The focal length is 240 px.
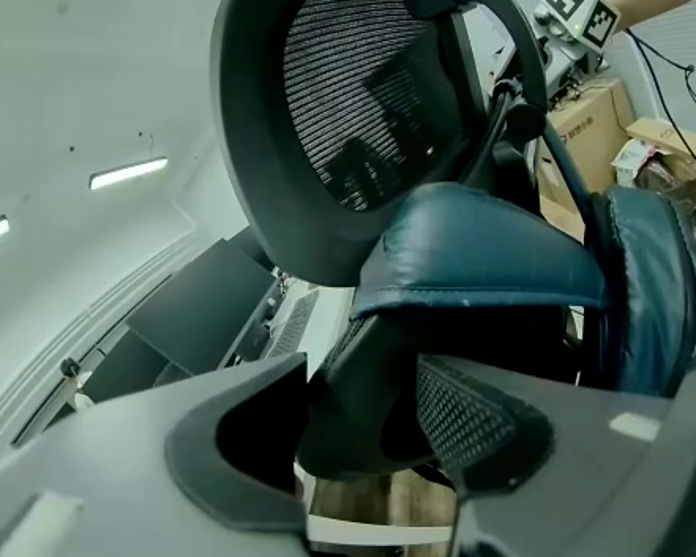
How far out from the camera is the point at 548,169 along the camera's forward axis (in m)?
1.041

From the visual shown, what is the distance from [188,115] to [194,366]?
3.831m

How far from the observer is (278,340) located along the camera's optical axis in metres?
0.860

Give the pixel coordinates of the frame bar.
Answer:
(357,392)

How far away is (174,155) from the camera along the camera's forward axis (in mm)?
3070

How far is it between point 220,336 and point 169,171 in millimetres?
4070

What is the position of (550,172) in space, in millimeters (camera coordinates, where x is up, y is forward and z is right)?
(593, 1049, 1201)

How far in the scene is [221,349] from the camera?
2.310 ft

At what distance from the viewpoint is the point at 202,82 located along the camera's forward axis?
2.266 m

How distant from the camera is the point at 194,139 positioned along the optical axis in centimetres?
293.6

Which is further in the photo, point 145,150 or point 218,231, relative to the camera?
point 218,231

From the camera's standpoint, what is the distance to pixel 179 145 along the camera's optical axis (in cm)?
298.6

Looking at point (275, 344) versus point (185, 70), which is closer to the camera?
point (275, 344)

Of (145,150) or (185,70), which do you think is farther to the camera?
(145,150)

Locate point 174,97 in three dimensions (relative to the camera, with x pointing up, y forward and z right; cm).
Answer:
(221.6, 212.2, -226.8)

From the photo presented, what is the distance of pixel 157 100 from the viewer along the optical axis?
194.2 cm

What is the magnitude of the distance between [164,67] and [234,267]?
277.7 centimetres

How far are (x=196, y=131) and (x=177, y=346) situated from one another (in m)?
3.762
